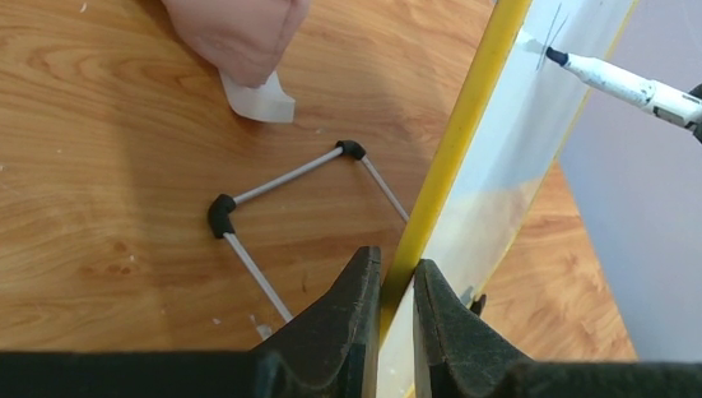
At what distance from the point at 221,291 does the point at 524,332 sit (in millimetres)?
333

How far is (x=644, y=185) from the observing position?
78.3cm

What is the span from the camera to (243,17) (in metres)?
0.31

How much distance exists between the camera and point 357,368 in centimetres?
7.3

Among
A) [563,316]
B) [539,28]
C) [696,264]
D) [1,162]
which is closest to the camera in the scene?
[539,28]

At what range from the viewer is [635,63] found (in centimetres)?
79.0

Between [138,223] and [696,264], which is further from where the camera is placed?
[696,264]

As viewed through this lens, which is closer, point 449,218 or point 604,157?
point 449,218

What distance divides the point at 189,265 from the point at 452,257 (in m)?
0.15

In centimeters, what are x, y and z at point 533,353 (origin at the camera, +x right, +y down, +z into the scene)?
(17.4, 14.8, 51.1)

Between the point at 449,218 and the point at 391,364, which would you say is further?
the point at 391,364

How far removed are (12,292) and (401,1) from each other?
1.601ft

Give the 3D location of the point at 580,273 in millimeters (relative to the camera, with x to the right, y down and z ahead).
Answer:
(299, 97, 693)

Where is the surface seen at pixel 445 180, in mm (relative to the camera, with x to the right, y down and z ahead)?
(22, -4, 124)

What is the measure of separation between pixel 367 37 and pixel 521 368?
496mm

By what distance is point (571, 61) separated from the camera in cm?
15.7

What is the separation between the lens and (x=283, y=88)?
15.21 inches

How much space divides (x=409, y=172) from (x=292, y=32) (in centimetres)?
19.0

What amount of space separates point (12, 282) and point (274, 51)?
17.3cm

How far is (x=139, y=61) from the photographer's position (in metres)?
0.30

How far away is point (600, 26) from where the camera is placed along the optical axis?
0.698ft

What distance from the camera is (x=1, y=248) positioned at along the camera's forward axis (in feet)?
0.73

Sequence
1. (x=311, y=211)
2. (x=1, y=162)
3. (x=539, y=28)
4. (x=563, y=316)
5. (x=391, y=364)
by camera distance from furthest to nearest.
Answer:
1. (x=563, y=316)
2. (x=311, y=211)
3. (x=1, y=162)
4. (x=391, y=364)
5. (x=539, y=28)
